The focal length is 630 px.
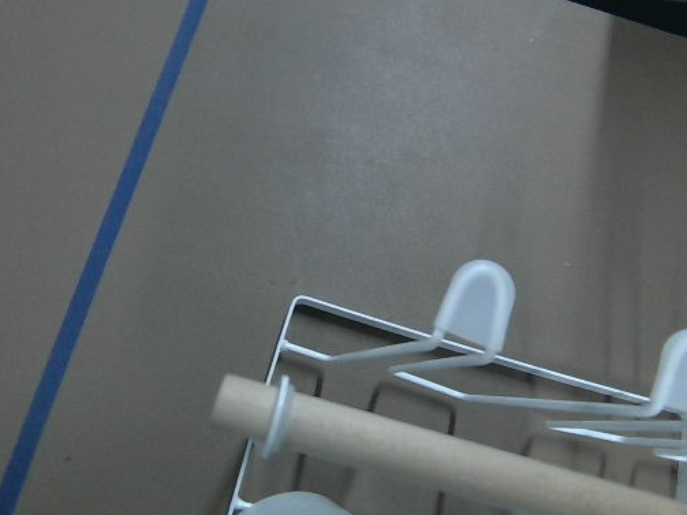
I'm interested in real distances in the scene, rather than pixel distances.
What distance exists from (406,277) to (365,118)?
0.10 metres

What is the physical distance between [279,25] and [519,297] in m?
0.21

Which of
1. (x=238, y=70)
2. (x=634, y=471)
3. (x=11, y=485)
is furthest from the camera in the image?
(x=238, y=70)

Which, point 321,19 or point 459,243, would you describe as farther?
point 321,19

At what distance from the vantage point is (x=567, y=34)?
40.8cm

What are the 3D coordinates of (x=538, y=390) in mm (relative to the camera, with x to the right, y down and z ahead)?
(106, 72, 341)

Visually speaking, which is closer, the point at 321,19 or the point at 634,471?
the point at 634,471

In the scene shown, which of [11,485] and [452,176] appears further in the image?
[452,176]

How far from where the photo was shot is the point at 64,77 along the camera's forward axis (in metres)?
0.35

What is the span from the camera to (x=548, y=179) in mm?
377

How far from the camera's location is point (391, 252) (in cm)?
35.1

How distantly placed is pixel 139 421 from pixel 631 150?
32.5 centimetres

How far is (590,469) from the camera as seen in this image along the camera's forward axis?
1.092ft

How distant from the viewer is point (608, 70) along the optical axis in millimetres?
405

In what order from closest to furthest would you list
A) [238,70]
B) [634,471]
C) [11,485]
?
[11,485] < [634,471] < [238,70]

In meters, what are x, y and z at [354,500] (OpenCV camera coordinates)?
(0.005, 0.121, 0.312)

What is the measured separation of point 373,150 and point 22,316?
20.6cm

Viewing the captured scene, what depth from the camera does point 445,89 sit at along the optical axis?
0.38 m

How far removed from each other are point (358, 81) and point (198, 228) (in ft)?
0.43

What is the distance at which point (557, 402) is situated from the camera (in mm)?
340

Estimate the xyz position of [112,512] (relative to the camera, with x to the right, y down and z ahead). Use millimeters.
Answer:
(-109, 121, 297)

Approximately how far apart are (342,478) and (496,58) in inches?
10.50

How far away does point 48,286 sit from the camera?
0.32m
